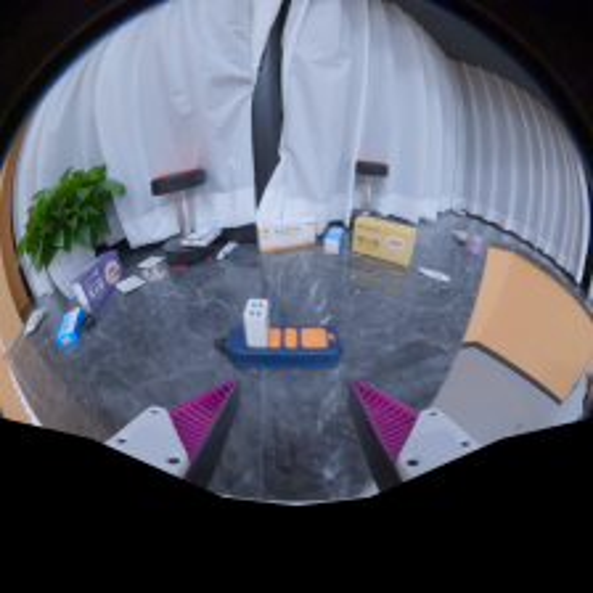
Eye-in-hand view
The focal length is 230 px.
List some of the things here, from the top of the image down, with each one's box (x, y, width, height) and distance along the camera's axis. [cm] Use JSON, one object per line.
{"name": "yellow box", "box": [352, 214, 64, 53], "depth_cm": 60.2}
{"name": "white orange box", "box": [257, 217, 61, 34], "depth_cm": 66.9}
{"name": "small blue white box", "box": [323, 228, 21, 26], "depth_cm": 65.0}
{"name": "white plug adapter", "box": [244, 299, 26, 50], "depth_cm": 30.5}
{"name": "blue power strip", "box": [222, 326, 122, 42], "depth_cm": 31.6}

